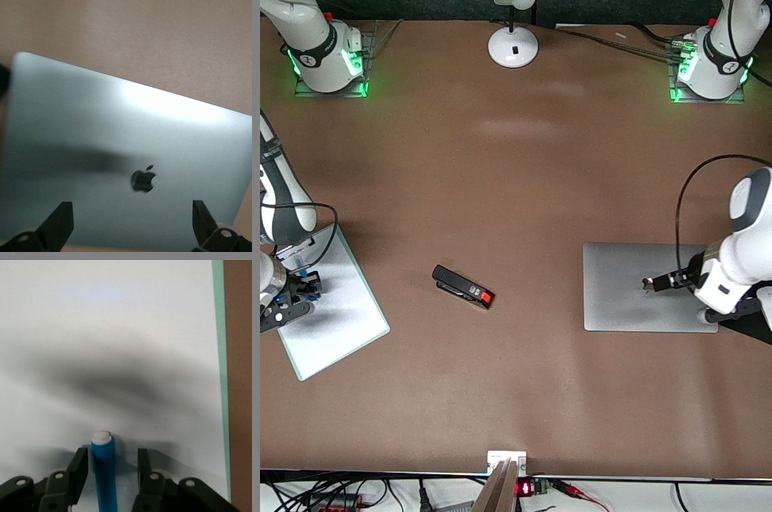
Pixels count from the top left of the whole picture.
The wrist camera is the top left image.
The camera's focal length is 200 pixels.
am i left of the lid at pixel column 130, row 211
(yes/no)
no
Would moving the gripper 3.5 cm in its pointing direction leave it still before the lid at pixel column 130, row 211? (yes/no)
yes
